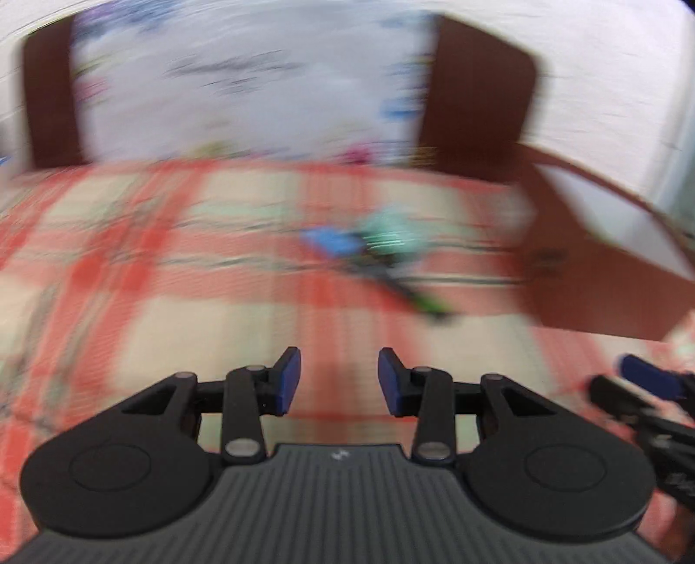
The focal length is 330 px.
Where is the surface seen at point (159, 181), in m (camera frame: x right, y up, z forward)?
(-0.207, 0.113, 0.324)

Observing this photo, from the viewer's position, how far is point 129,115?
1.116ft

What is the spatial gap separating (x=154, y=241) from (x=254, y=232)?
0.299ft

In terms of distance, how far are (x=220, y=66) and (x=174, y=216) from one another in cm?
21.1

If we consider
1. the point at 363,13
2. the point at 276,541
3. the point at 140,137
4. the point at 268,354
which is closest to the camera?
the point at 276,541

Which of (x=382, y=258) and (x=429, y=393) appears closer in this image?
(x=429, y=393)

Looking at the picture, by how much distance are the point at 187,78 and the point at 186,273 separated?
280mm

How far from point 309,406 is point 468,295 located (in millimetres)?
165

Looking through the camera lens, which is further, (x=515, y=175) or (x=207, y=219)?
(x=515, y=175)

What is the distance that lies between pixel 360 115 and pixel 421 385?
0.38m

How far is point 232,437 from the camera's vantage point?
63 millimetres

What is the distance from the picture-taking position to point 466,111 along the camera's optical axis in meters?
0.39

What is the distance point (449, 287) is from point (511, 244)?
0.367 ft

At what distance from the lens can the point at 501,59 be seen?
337 millimetres

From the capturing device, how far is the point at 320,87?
0.36 metres

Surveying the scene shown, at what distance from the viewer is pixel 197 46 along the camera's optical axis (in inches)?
11.77

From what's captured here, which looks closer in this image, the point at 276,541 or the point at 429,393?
the point at 276,541

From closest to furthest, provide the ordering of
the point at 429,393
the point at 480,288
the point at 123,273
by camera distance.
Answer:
the point at 429,393
the point at 123,273
the point at 480,288

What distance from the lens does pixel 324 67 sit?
1.123 feet

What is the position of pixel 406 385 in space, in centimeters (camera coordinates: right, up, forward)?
(2.2, -3.5, 10.0)

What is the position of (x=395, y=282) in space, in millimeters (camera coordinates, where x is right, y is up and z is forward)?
(44, -3, 244)

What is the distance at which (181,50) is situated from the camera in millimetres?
298

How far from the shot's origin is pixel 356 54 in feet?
1.10
